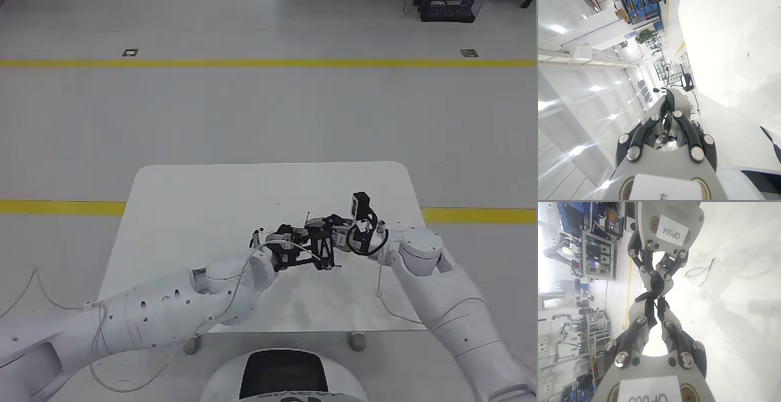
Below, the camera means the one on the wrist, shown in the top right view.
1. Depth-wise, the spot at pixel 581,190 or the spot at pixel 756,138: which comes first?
The spot at pixel 756,138.
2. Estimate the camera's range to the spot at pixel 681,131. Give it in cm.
8 cm.
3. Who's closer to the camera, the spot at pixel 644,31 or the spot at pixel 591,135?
The spot at pixel 591,135.
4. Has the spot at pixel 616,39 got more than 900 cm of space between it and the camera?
No.
